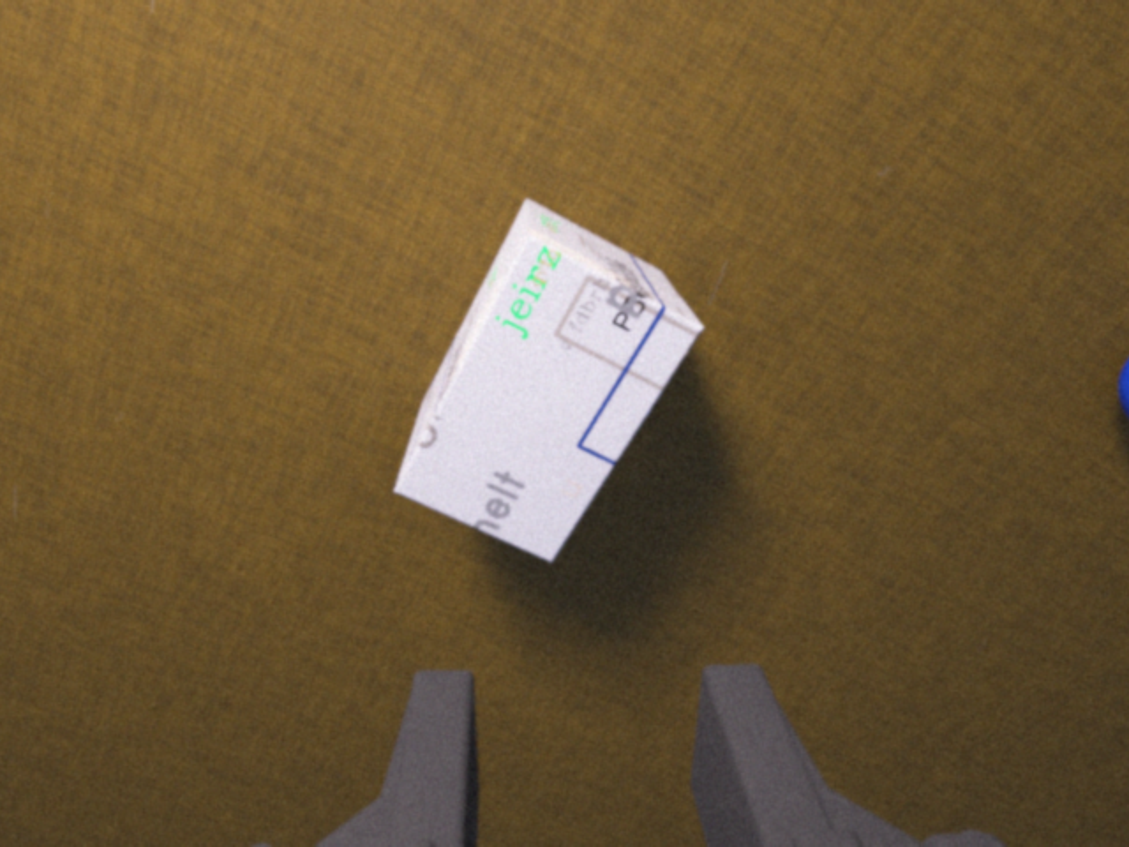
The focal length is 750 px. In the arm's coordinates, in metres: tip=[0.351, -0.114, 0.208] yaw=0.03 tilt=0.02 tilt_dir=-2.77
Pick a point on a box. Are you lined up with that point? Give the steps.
Box: at (545, 383)
Spot straight below the gripper: (555, 423)
Offset right in the image ≈ -0.004 m
Offset up in the image ≈ 0.012 m
Image right, in the arm's axes = (cos(yaw), sin(yaw)) = (cos(0.03), sin(0.03)) = (1.000, 0.030)
Image up, in the arm's axes = (-sin(yaw), cos(yaw)) = (-0.030, 1.000)
Move = offset right × image right + offset up × image up = -0.004 × (1.000, 0.030) + 0.012 × (-0.030, 1.000) = (-0.004, 0.012) m
Goal = tip + move = (0.351, -0.114) + (-0.004, 0.012) = (0.347, -0.102) m
Distance to move = √((-0.004)² + 0.012²) = 0.013 m
Lined up (within 0.02 m)? 0.013 < 0.02, so yes
